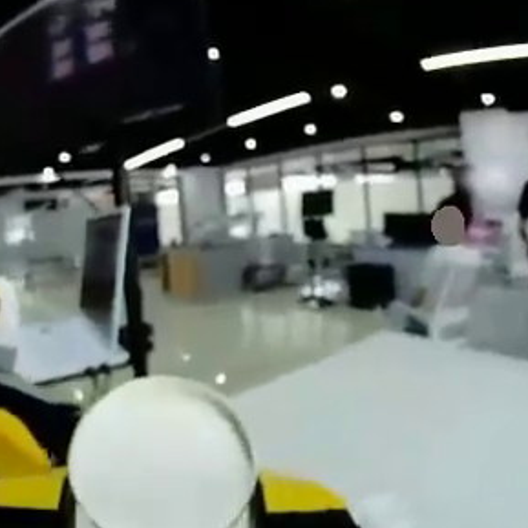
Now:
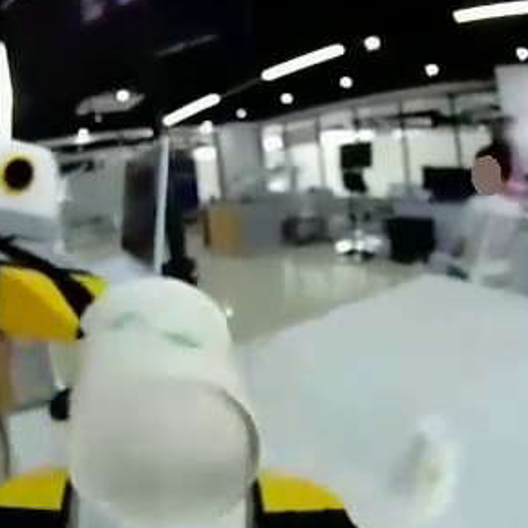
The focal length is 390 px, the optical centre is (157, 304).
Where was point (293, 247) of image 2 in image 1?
[252, 293]
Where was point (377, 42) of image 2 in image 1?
[343, 90]
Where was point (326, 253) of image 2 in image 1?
[285, 299]
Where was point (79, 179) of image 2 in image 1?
[41, 218]
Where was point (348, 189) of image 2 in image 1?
[308, 235]
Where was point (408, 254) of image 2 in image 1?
[367, 301]
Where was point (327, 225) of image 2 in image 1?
[287, 272]
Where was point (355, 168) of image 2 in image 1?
[316, 216]
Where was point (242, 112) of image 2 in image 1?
[206, 157]
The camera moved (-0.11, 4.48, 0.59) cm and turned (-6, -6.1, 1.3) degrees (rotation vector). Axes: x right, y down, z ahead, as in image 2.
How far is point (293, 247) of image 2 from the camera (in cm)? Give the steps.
Same point in image 1: (252, 293)
Lens distortion: too large to triangulate
Depth ≈ 545.9 cm
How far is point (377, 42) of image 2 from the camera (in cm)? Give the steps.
Same point in image 1: (343, 90)
Lens distortion: too large to triangulate
Depth ≈ 292.8 cm
